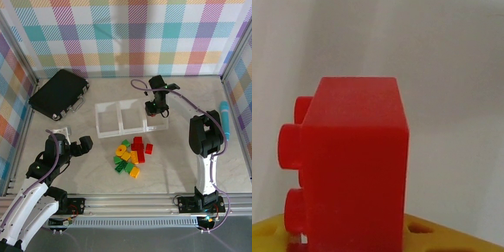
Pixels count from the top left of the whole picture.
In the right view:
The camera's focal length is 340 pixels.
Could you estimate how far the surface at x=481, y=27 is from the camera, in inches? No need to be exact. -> 6
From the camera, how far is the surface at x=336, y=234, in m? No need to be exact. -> 0.07
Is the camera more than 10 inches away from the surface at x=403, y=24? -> no
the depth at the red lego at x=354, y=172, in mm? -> 62
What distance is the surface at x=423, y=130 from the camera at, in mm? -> 163
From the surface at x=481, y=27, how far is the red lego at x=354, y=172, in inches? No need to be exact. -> 5
